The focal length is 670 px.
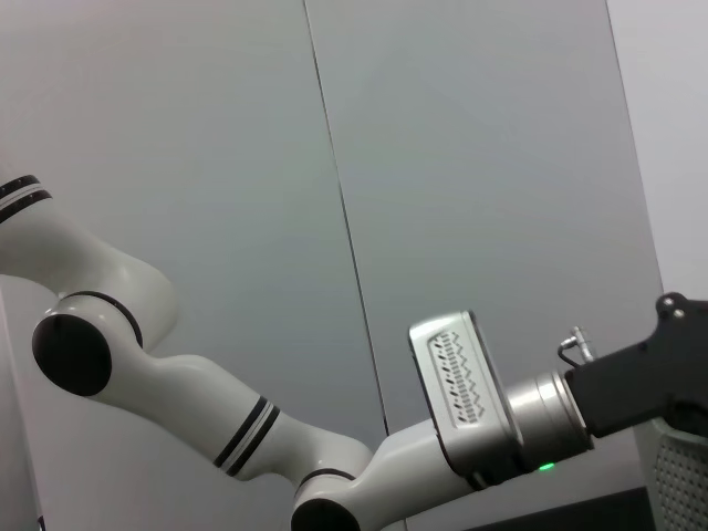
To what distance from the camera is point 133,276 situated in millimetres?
556

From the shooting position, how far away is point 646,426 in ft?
1.744

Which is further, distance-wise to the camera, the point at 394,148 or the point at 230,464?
the point at 394,148

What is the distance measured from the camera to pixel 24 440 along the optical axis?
2.663 ft

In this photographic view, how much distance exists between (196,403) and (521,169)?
1.769ft

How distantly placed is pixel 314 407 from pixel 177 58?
1.552ft

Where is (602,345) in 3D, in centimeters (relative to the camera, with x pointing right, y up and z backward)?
(31.0, -10.1, -86.9)

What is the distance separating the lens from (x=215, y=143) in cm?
85.0

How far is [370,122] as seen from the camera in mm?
862

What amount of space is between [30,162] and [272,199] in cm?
29.7

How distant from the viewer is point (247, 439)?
52.0 cm

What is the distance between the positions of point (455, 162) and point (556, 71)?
17.8cm

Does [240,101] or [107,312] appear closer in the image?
[107,312]

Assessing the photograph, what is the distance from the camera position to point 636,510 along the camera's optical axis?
0.813 metres

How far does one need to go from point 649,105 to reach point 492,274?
28.6cm

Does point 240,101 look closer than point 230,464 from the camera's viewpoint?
No

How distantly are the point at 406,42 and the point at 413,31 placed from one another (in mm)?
16

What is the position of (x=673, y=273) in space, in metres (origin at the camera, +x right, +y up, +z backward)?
(0.397, -0.009, -0.861)

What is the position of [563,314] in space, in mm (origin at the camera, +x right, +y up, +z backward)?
(261, -62, -869)

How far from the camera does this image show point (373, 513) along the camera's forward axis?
0.472 meters

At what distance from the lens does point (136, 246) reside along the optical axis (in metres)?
0.837
